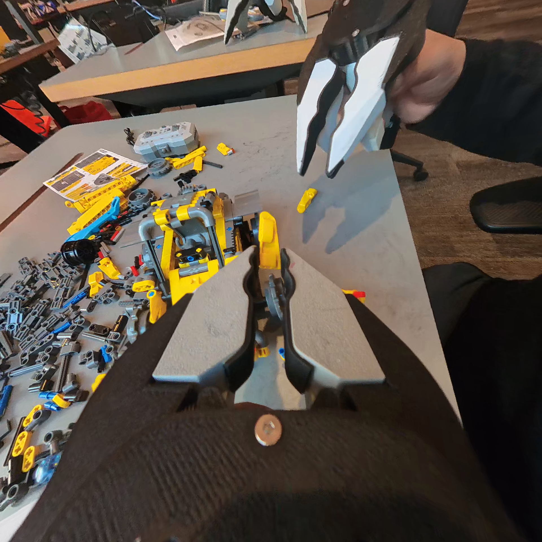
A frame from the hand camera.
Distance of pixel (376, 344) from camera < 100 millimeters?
Yep.
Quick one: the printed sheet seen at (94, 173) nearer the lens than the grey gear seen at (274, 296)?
Nope.
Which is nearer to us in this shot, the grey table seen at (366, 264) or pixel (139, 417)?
Pixel (139, 417).
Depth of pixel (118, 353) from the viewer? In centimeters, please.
19.5 centimeters.
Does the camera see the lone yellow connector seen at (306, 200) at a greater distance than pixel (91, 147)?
Nope.
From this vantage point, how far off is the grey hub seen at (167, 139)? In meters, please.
0.374 meters.
